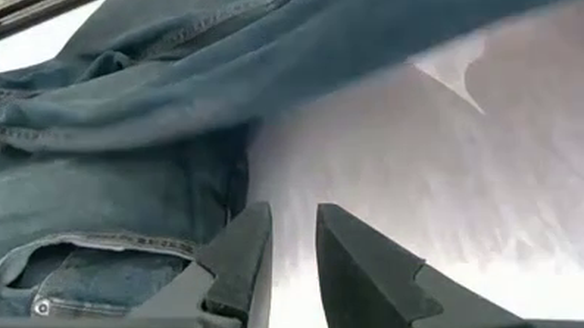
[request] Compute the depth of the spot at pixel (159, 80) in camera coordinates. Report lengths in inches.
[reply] 12.5 in
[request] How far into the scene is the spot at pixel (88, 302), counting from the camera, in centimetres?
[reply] 24.6 cm
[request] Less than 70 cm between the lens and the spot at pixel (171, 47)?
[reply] yep
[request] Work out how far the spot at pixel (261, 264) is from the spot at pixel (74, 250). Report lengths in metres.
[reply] 0.235 m
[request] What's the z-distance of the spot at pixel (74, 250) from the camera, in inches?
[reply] 10.7 in
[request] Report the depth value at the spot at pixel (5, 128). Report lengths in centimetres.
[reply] 33.8 cm
